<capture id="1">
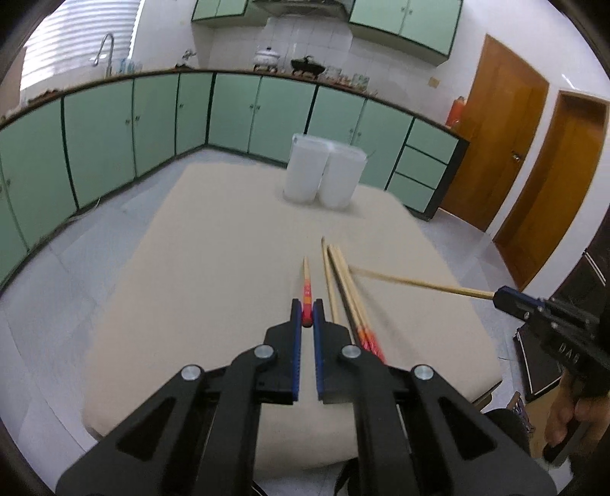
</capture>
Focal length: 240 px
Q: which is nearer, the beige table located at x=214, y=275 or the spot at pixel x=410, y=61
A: The beige table located at x=214, y=275.
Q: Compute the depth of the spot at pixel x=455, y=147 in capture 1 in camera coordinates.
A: Approximately 1.37 meters.
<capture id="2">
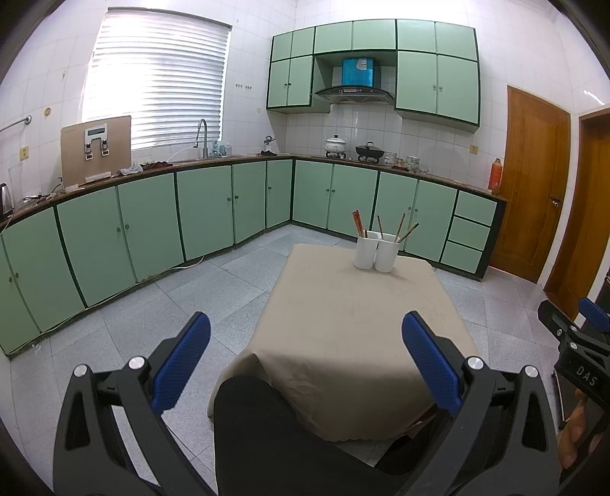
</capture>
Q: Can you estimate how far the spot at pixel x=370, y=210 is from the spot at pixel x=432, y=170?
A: Approximately 0.88 meters.
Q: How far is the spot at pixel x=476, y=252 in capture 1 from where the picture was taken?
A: Approximately 1.69 meters.
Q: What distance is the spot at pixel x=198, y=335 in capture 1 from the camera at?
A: Approximately 0.22 meters.
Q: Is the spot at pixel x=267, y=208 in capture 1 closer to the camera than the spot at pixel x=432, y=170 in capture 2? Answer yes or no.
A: Yes.
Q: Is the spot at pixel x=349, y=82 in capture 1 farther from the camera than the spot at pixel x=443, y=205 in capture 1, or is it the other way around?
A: The spot at pixel x=443, y=205 in capture 1.
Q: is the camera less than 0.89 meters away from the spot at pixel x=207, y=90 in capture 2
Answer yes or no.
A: No.
